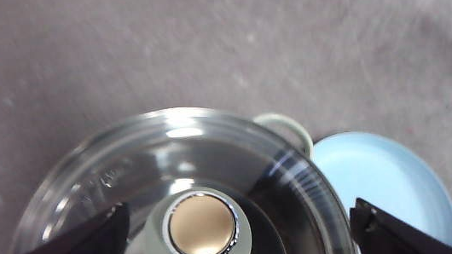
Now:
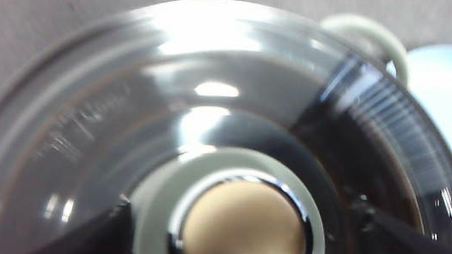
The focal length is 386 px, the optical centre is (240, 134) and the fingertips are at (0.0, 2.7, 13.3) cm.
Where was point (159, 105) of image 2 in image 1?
[153, 176]
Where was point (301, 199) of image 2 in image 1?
[236, 208]
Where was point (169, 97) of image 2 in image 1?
[160, 171]
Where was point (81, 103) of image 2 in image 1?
[103, 173]
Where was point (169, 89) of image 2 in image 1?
[160, 165]
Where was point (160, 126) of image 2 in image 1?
[154, 192]
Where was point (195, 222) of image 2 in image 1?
[177, 216]
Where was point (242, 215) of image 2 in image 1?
[201, 212]
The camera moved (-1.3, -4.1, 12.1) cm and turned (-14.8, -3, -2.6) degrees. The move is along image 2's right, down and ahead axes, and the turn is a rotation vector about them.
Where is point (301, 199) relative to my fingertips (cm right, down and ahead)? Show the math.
In image 1: (236, 208)
Lens distortion: small
With the camera's turn undone = (236, 208) rotated by (14.8, 3, 2.6) degrees = (255, 108)
Disparity in y = 108 - 199 = -91 px
Pixels from centre = 108 - 134 = -26 px
Depth = (focal length * move down - pixels from centre * move ahead) / disparity = (386 * (-4.1) - (-26) * 12.1) / (-91) = (-1582.6 - (-314.6)) / (-91) = -1268 / (-91) = 13.9 cm
Right of the camera = (x - centre x) * depth / focal length = (301 - 240) * 13.9 / 386 = 2.2 cm
Down from the camera = (y - centre y) * depth / focal length = (199 - 134) * 13.9 / 386 = 2.3 cm
From the fingertips = (right, down, depth) - fingertips = (2.2, 2.3, 13.9) - (0.0, 2.7, 13.3) = (2.2, -0.4, 0.6) cm
Between the fingers? maybe
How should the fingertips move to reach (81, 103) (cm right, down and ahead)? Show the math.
In image 1: (103, 173)
Lens distortion: small
With the camera's turn undone = (103, 173) rotated by (14.8, 3, 2.6) degrees = (125, 67)
Disparity in x = 125 - 81 = 44 px
Pixels from centre = 125 - 240 = -115 px
Depth = (focal length * move right - pixels from centre * move ahead) / disparity = (386 * (-1.3) - (-115) * 12.1) / 44 = (-501.8 - (-1391.5)) / 44 = 889.7 / 44 = 20.2 cm
Right of the camera = (x - centre x) * depth / focal length = (81 - 240) * 20.2 / 386 = -8.3 cm
Down from the camera = (y - centre y) * depth / focal length = (103 - 134) * 20.2 / 386 = -1.6 cm
From the fingertips = (right, down, depth) - fingertips = (-8.3, -1.6, 20.2) - (0.0, 2.7, 13.3) = (-8.3, -4.3, 6.9) cm
Between the fingers? no
